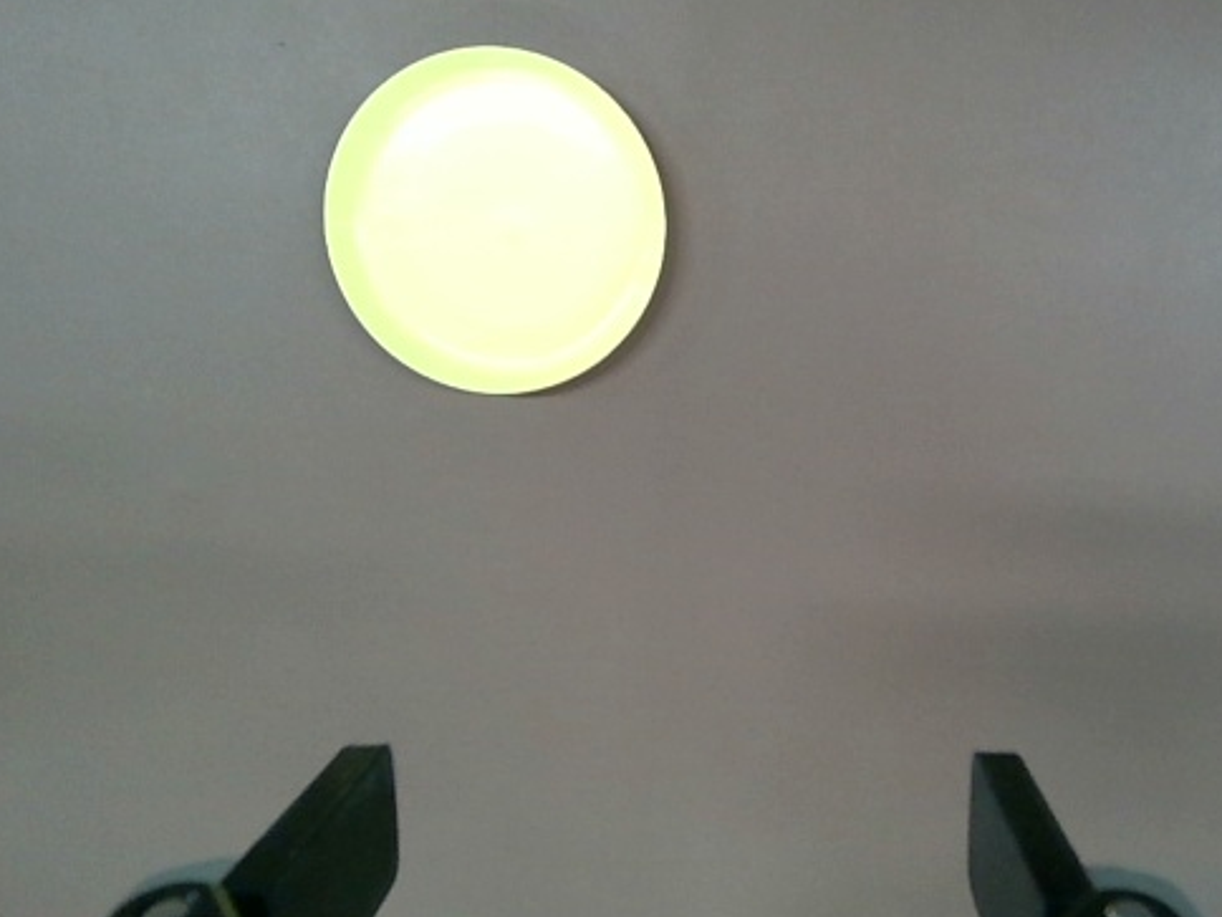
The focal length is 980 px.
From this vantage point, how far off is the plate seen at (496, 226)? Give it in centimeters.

About 54 centimeters.

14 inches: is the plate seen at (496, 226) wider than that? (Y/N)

N

